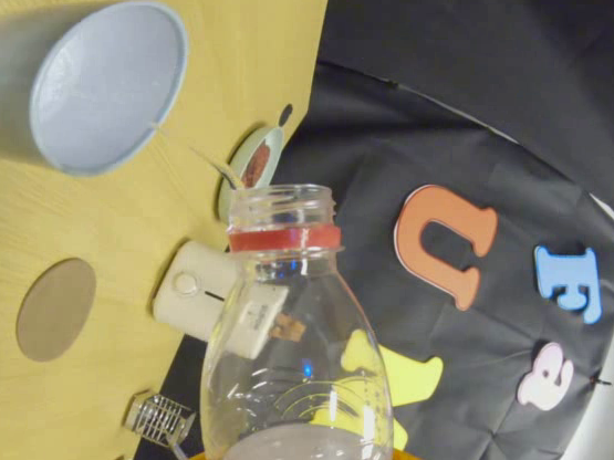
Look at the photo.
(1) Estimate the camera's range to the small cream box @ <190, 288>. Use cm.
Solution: Maybe 43.6 centimetres.
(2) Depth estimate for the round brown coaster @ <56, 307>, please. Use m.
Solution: Maybe 0.266 metres.
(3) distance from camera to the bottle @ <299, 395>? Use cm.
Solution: Its depth is about 8.3 centimetres.
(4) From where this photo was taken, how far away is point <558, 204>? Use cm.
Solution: Around 102.4 centimetres.
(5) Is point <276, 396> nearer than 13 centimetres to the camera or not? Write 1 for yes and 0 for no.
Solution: 1
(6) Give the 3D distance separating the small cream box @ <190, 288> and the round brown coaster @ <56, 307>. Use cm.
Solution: Looks like 18.9 centimetres.
